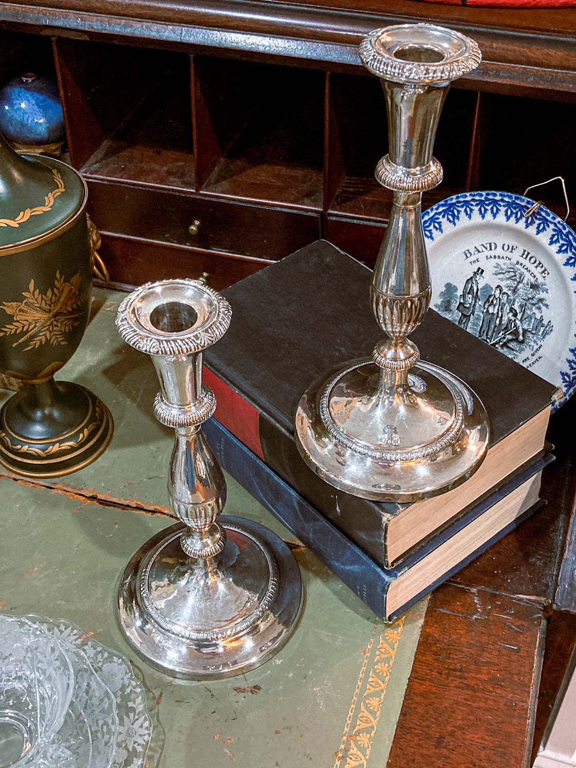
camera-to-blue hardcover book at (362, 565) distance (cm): 83
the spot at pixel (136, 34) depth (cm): 95
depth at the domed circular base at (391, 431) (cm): 81
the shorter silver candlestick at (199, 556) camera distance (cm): 85
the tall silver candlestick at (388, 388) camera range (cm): 82
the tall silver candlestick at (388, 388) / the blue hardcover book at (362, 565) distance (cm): 11
